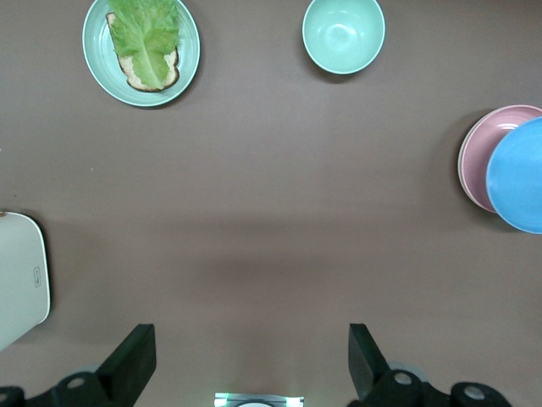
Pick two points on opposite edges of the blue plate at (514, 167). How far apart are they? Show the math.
True size ≈ 16.7 cm
Edges: (514, 130), (514, 225)
Size in the image = 225 − 130 = 95 px
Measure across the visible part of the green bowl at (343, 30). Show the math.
True size ≈ 13.4 cm
Edges: (303, 37), (384, 37)
Size in the image = 384 − 303 = 81 px
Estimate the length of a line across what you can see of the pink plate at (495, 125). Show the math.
True size ≈ 17.7 cm
Edges: (469, 196), (513, 105)
Size in the image = √((513 − 469)² + (196 − 105)²) = 101 px
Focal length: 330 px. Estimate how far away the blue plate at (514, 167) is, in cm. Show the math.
Depth = focal length × true size / size in the image = 330 × 16.7 / 95 = 58.0 cm
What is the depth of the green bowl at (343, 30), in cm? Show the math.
Depth = focal length × true size / size in the image = 330 × 13.4 / 81 = 54.6 cm
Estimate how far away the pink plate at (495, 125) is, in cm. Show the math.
Depth = focal length × true size / size in the image = 330 × 17.7 / 101 = 57.8 cm
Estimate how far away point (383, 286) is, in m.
0.663
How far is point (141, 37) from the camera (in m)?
0.545
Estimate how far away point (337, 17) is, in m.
0.560
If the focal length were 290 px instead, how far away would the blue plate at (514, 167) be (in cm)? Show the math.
Depth = focal length × true size / size in the image = 290 × 16.7 / 95 = 51.0 cm
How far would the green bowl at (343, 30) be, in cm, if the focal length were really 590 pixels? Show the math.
Depth = focal length × true size / size in the image = 590 × 13.4 / 81 = 97.6 cm
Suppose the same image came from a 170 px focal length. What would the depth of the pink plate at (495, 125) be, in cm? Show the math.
Depth = focal length × true size / size in the image = 170 × 17.7 / 101 = 29.8 cm
